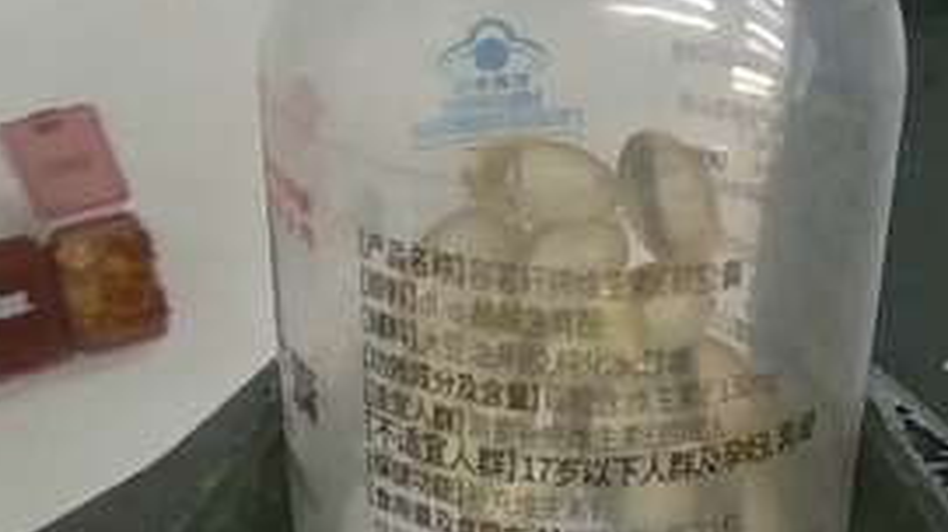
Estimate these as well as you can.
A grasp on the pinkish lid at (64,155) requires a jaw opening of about 2.7 cm.
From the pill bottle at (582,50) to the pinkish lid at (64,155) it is 33.2 cm.
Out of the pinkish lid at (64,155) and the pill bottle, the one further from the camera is the pinkish lid.
